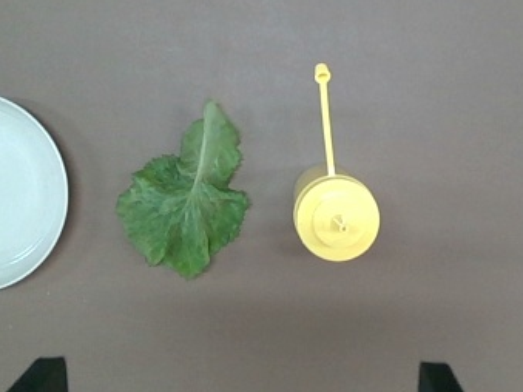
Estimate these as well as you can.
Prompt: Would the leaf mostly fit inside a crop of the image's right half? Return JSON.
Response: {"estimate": "no"}

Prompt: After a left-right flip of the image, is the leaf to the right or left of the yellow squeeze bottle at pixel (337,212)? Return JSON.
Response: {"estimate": "right"}

